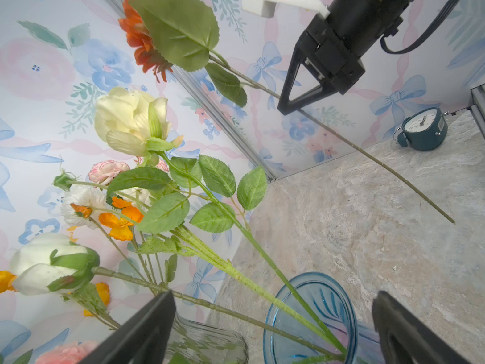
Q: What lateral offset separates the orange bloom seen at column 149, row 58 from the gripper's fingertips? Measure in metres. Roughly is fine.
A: 0.13 metres left.
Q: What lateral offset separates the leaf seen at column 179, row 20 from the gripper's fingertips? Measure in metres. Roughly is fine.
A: 0.08 metres left.
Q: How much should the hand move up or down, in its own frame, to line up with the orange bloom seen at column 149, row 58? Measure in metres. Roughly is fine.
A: 0.10 metres up.
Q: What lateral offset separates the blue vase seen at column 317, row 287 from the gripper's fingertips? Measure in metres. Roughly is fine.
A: 0.05 metres right.
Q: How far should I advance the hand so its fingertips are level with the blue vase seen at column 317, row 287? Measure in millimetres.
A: Approx. 89 millimetres.
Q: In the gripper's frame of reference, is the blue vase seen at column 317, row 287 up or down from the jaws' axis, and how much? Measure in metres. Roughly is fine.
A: 0.11 metres down.
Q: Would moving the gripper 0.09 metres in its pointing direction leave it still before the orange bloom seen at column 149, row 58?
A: Yes.
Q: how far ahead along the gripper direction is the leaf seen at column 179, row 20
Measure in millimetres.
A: Approx. 163 millimetres.
